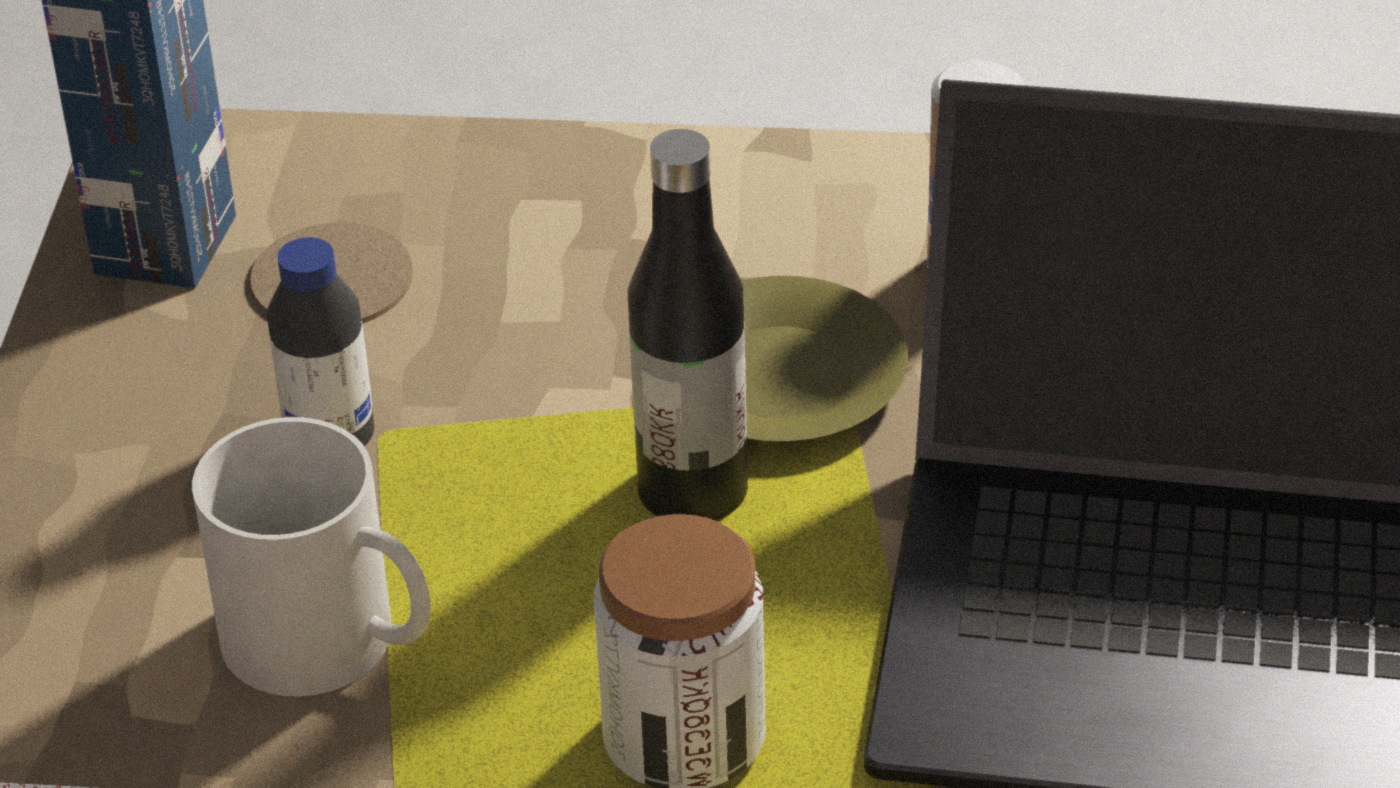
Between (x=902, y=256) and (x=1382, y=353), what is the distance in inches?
12.67

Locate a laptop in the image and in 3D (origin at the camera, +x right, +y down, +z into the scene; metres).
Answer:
(1152,450), at (0.242, 0.030, 1.756)

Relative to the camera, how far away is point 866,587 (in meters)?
1.72

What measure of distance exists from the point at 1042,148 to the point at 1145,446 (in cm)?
17.1

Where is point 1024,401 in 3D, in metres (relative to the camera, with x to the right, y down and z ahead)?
(0.174, 0.004, 1.760)

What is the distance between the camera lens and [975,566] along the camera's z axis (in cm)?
171.4

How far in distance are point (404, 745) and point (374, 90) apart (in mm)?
1526

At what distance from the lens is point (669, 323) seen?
1671 millimetres

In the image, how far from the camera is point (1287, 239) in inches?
67.41

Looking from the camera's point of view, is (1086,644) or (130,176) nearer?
(1086,644)

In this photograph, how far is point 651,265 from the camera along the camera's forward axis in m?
1.67

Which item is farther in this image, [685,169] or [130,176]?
[130,176]

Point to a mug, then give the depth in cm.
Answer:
(304, 581), 162.3 cm

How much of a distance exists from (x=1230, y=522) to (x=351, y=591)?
465mm

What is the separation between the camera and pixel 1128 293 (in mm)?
1734

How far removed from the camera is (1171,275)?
1.73 meters

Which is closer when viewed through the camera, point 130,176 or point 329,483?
point 329,483

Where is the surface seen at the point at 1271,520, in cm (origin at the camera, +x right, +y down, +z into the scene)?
(30.2, 6.7, 173.4)

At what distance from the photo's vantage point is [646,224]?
195.7cm
